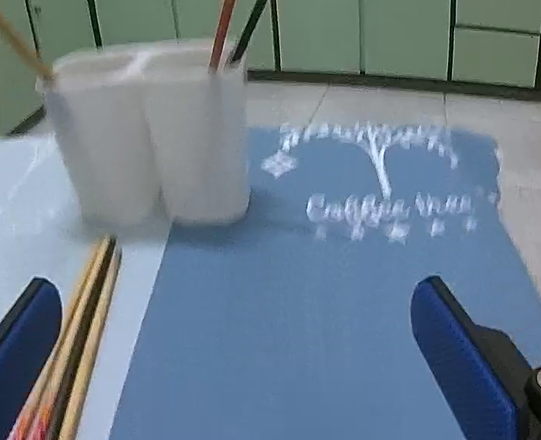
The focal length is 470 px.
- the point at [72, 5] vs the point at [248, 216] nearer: point at [248, 216]
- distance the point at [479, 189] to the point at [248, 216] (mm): 196
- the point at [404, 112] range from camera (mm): 1658
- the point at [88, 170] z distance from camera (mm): 328
